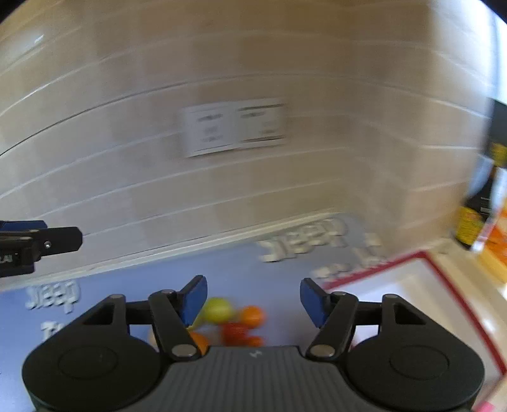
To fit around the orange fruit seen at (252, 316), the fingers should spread 40 mm.
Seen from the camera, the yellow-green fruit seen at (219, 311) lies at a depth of 348 mm.
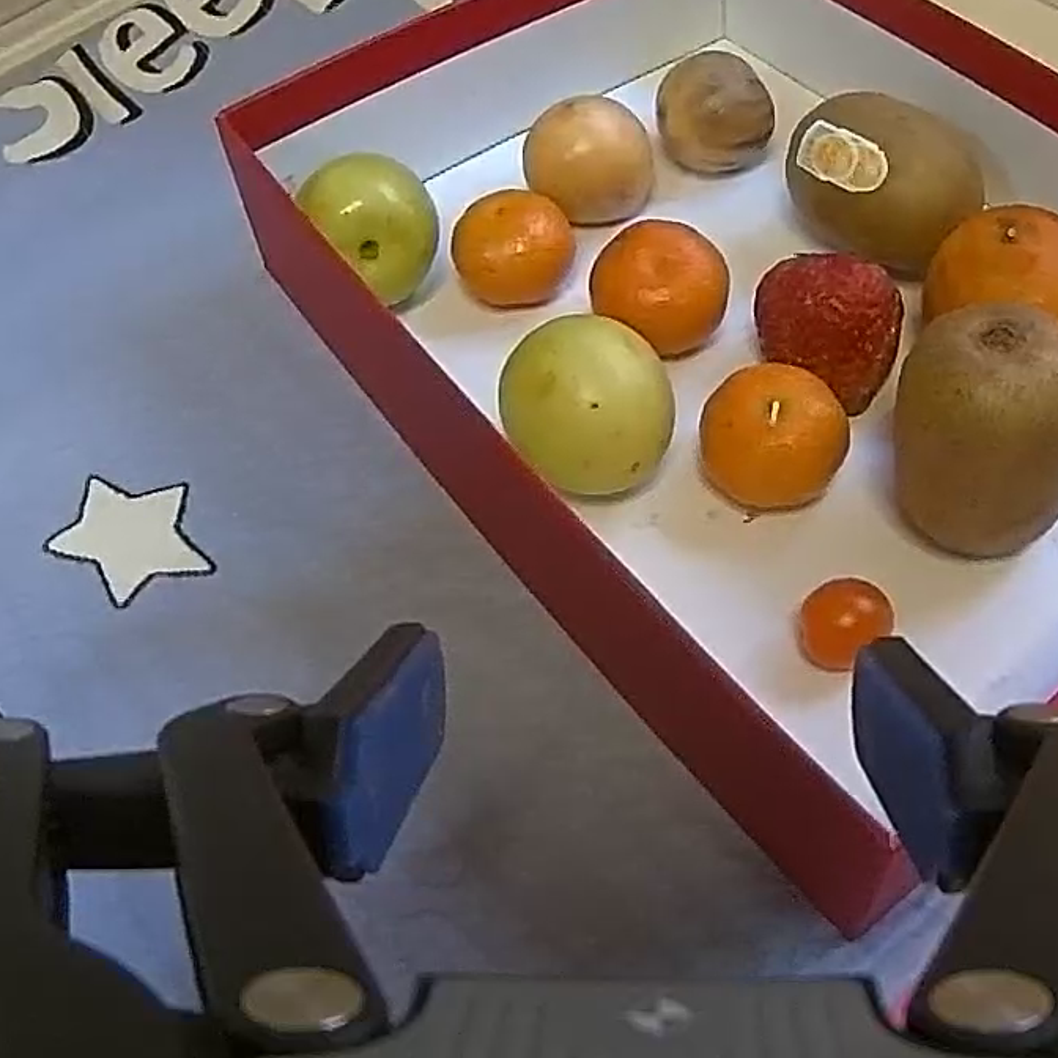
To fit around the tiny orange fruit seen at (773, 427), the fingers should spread 40 mm.
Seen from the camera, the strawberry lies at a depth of 332 mm.
